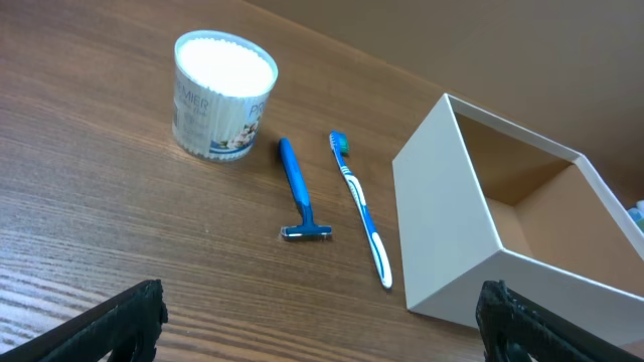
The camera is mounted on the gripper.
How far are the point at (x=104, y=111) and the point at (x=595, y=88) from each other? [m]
0.78 m
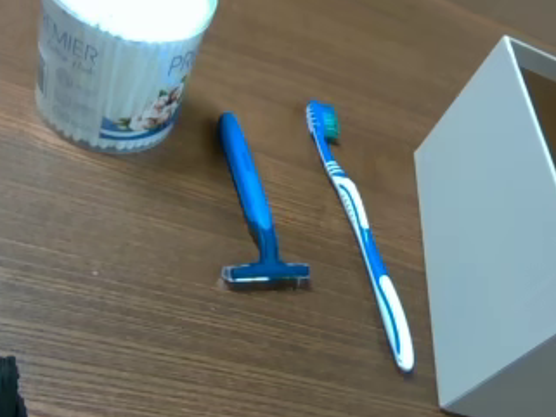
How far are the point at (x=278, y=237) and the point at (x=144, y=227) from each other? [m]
0.07 m
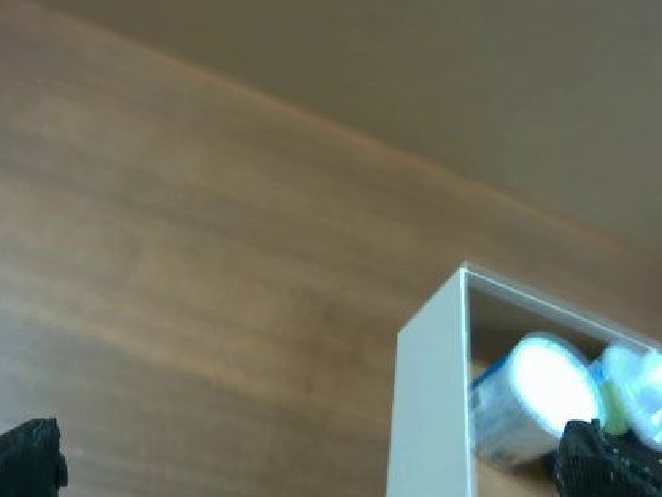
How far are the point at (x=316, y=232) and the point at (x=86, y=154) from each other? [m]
0.22 m
